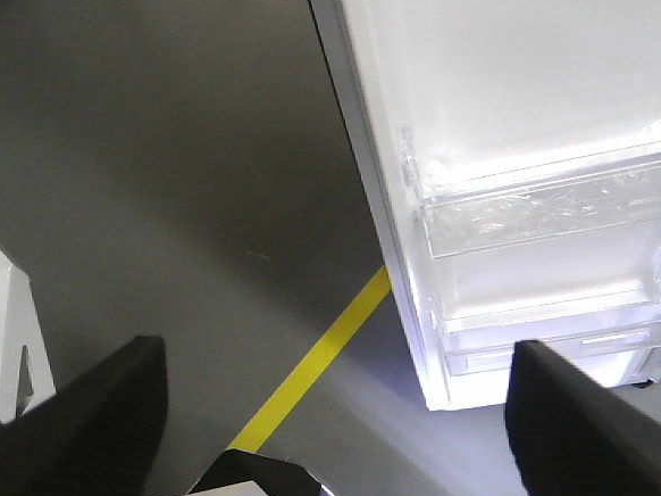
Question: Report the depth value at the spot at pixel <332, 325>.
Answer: 49.5 in

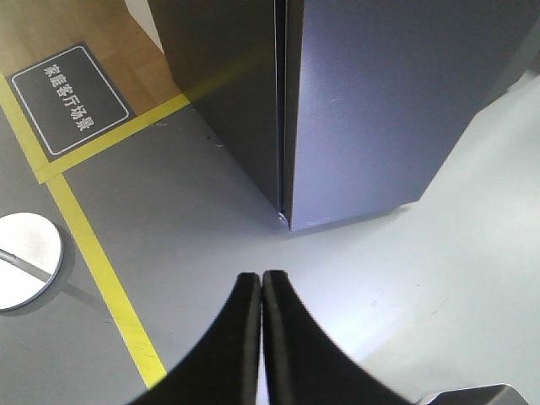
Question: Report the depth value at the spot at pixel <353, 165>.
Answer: 34.0 in

